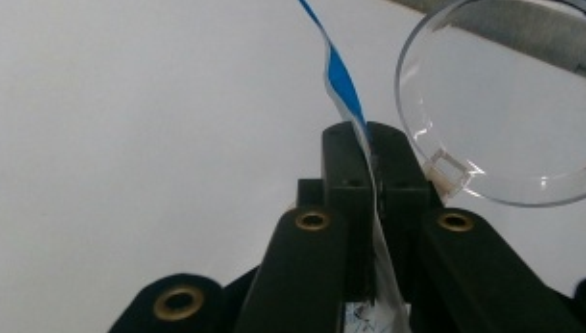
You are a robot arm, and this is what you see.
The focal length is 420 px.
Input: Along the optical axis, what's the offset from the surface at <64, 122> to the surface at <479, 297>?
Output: About -0.221 m.
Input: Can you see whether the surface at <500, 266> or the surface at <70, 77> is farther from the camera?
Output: The surface at <70, 77>.
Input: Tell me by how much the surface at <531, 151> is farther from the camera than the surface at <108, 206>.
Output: About 0.045 m.
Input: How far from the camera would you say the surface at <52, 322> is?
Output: About 0.227 m.
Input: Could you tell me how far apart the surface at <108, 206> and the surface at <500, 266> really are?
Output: About 0.239 m.
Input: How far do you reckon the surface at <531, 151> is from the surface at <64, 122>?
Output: About 0.328 m.
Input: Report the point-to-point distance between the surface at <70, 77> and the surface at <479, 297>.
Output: About 0.305 m.
